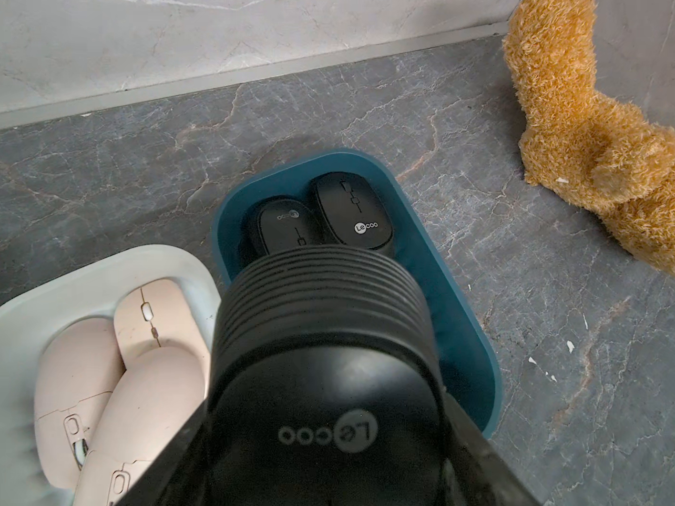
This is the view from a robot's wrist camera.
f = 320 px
(1) The black mice at (351, 210) is it farther from camera than the oval plastic mouse at (326, 351)?
Solution: Yep.
(2) The spot at pixel (449, 67) is it farther from camera than the spot at pixel (630, 247)?
Solution: Yep.
(3) What depth would a depth sensor at the camera report for the spot at pixel (54, 82)?
Solution: 12.9 inches.
(4) How far is the spot at pixel (673, 480) from me, looking through this camera?
Solution: 12.3 inches.
(5) Could you estimate how far the spot at pixel (129, 213) is from the camera?
Solution: 12.0 inches.
(6) Give the 3D distance separating the oval plastic mouse at (326, 351) and the black mice at (351, 210).
Solution: 8.3 inches.
